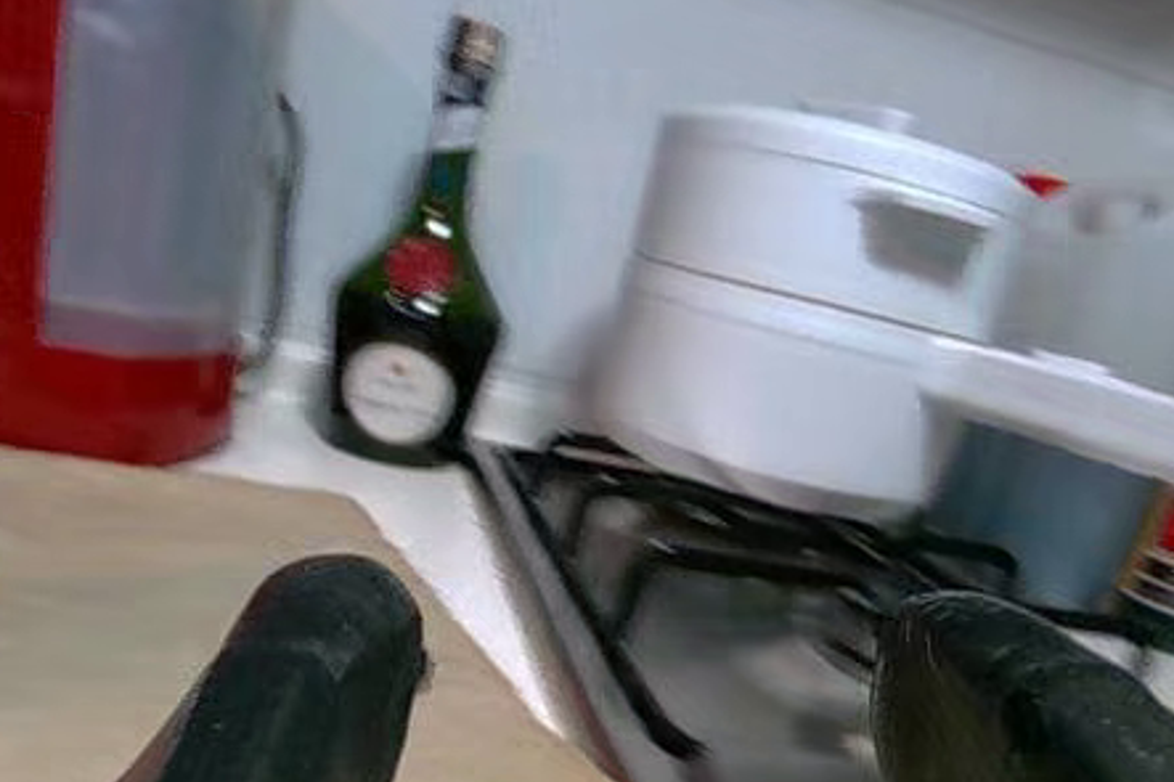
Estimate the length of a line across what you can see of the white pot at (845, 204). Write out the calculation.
True size: about 17.9 cm
Edges: (654, 159), (1015, 245)
Size in pixels = sqrt((1015 - 654)^2 + (245 - 159)^2) = 371 px
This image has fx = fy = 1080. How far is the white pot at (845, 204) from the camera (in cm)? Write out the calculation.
Distance = focal length * true size / size in pixels = 1080 * 17.9 / 371 = 52.1 cm
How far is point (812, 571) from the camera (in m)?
0.419
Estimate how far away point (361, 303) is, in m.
0.593
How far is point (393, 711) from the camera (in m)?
0.092
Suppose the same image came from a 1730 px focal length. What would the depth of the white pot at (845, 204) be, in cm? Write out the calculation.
Distance = focal length * true size / size in pixels = 1730 * 17.9 / 371 = 83.5 cm
